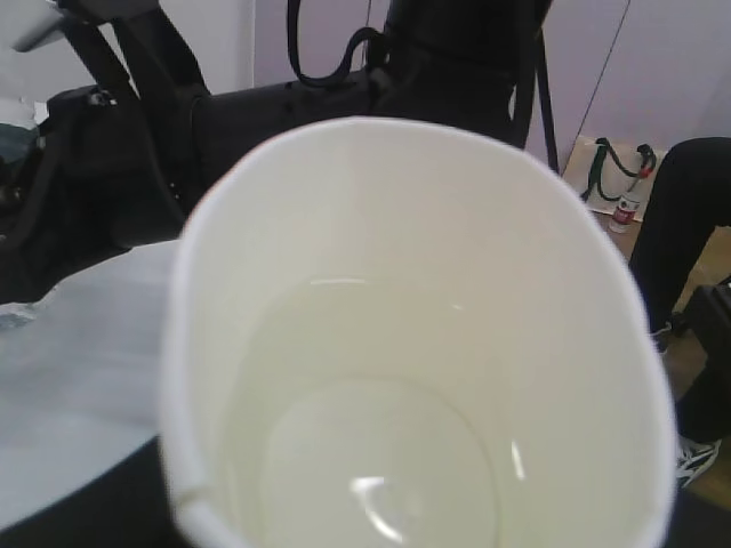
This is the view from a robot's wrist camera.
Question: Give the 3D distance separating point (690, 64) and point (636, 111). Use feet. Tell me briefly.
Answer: It's about 0.6 ft.

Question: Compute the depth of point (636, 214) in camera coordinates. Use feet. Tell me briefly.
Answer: Estimated at 6.2 ft.

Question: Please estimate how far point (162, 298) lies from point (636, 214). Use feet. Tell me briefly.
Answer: About 6.2 ft apart.

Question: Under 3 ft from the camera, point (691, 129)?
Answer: no

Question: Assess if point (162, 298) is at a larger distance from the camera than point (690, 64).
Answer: no

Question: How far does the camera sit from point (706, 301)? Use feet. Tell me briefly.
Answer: It's about 1.0 ft away.

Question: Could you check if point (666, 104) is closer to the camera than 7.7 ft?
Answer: yes

